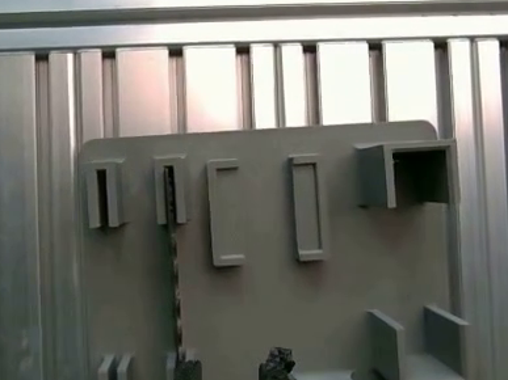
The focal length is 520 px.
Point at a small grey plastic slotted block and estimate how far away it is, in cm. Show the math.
Pixel: (403, 172)
Endpoints: (358, 177), (456, 170)
Span in pixels = √((456 − 358)² + (177 − 170)²) = 98 px
Physical span ≈ 5.2 cm
Depth = focal length × physical span / span in pixels = 520 × 5.2 / 98 = 27.6 cm
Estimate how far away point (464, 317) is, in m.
0.30
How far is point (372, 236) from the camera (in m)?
0.30
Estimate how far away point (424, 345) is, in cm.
29.6
